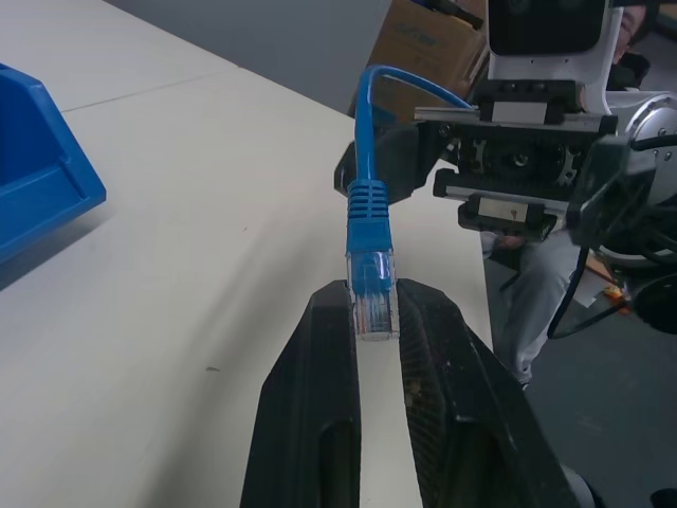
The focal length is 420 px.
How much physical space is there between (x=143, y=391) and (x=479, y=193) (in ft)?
0.574

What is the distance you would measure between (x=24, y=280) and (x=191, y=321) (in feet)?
0.275

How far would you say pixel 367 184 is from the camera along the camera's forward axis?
0.115m

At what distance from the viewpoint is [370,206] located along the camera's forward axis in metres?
0.109

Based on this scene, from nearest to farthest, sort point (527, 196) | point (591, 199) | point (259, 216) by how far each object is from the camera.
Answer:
point (591, 199) → point (527, 196) → point (259, 216)

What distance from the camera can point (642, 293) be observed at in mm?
272

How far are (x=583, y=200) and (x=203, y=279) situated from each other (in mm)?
206

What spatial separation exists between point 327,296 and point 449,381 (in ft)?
0.110

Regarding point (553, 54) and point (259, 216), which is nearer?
point (553, 54)

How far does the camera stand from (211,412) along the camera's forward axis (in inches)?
7.56

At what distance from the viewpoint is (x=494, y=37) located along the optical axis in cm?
16.7

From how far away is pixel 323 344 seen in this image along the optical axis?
74 mm

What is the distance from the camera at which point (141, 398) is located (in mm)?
184

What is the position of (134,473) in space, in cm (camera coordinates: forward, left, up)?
(16.0, 7.9, -8.5)

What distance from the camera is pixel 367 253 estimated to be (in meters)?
0.101

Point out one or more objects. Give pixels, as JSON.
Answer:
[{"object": "thin light-blue network cable", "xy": [371, 228]}]

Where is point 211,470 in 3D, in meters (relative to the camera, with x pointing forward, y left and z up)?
(0.172, 0.053, -0.089)

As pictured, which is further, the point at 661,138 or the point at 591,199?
the point at 661,138
